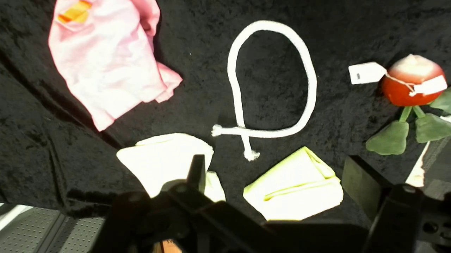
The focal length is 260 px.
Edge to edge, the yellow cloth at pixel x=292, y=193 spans 17.7 cm.
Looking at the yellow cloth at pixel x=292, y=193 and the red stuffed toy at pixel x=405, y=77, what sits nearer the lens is the red stuffed toy.
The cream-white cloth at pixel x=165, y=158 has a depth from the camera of 53.6 cm.
